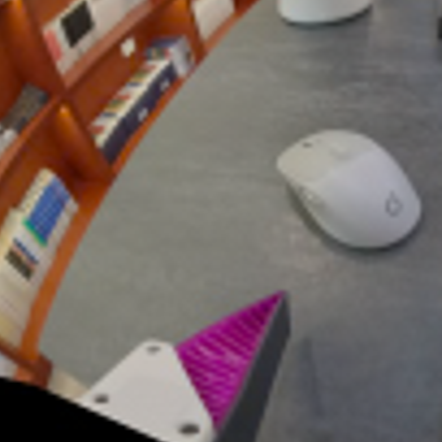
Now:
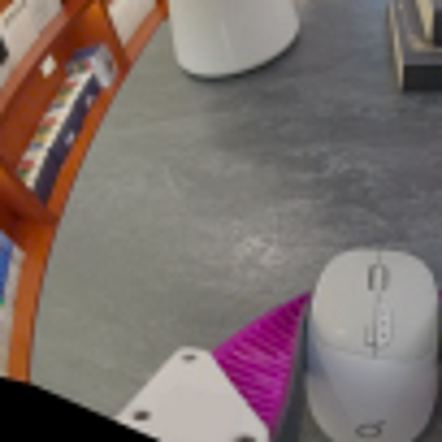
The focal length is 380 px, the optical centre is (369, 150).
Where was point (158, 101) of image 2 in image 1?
[263, 35]
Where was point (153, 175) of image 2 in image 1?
[258, 70]
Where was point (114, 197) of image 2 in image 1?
[225, 81]
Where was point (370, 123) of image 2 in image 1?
[414, 52]
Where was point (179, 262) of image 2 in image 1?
[272, 110]
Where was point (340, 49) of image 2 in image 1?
[398, 15]
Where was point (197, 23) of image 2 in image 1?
out of view
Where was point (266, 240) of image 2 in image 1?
[335, 101]
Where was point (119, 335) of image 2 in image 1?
[212, 150]
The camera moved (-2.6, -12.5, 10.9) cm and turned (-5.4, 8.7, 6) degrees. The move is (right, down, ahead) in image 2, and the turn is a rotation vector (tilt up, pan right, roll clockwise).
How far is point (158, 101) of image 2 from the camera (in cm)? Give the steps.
Match in image 1: (263, 35)
Lens distortion: too large to triangulate
Depth ~ 30.5 cm
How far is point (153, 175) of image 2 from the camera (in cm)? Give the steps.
Match in image 1: (258, 70)
Lens distortion: too large to triangulate
Depth ~ 25.1 cm
